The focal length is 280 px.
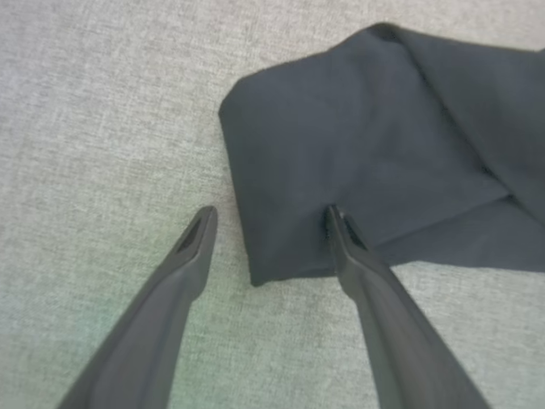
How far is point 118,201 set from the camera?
0.10 metres

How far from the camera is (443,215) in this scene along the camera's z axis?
0.12 metres

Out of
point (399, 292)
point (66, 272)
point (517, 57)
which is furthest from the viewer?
point (517, 57)

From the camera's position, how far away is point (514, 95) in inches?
4.45

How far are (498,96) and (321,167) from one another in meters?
0.08

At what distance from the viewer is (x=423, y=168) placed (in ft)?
0.38

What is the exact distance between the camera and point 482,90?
0.11 metres

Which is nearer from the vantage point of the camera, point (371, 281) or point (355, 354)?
point (371, 281)

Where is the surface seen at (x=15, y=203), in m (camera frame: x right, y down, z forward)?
(-0.094, 0.000, 0.095)

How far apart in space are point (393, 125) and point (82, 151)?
12.0 cm

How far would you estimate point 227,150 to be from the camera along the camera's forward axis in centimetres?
10.5

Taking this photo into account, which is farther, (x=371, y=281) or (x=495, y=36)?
(x=495, y=36)

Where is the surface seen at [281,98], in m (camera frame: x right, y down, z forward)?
(0.004, -0.041, 0.106)

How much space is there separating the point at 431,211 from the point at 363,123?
0.04 metres

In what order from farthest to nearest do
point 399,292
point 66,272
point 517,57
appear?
point 517,57
point 66,272
point 399,292

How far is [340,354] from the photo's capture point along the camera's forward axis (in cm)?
11.0

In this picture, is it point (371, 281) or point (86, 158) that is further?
point (86, 158)

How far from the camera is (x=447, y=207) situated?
0.377 feet

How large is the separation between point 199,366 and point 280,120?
0.10 meters

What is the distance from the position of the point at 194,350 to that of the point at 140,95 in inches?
3.87

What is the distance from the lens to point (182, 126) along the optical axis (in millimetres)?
103

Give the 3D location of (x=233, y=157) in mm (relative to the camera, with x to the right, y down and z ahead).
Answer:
(-15, -18, 105)

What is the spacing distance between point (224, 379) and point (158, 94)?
0.11 metres
